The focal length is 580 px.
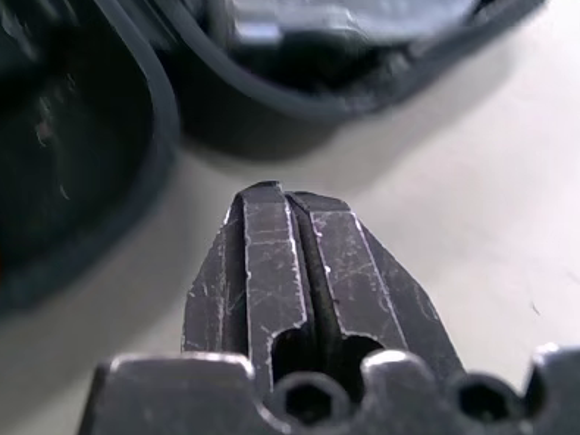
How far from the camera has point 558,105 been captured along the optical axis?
19.4 cm

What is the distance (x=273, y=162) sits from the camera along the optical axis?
132mm

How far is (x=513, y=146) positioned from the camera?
173mm

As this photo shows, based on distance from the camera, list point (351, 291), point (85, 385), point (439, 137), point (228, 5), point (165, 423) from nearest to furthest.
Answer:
point (165, 423)
point (351, 291)
point (85, 385)
point (228, 5)
point (439, 137)

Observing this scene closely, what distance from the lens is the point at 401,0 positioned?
5.67 inches

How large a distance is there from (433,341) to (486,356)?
7.4 cm

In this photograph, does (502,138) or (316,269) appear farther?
(502,138)

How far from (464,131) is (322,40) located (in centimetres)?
5.8

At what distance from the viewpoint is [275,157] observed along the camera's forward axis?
0.132 m

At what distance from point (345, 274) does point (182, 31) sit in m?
0.060

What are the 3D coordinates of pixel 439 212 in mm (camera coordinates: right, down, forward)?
(37, -2, 148)

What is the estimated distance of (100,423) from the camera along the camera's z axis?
0.149 ft

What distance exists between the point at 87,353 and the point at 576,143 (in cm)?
16.1

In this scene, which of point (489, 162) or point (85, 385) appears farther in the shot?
point (489, 162)

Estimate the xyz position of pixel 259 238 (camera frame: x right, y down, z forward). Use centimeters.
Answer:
(-0.4, 0.3, 7.9)

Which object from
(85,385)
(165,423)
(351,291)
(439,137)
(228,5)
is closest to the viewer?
(165,423)

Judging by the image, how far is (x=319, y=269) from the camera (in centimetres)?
7.4

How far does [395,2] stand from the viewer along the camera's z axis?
142 mm

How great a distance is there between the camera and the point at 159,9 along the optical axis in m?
0.106

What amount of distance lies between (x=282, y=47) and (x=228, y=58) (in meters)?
0.019

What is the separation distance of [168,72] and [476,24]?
92 millimetres

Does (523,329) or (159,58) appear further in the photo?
(523,329)

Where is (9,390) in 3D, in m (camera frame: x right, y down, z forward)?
(-0.044, 0.027, 0.089)
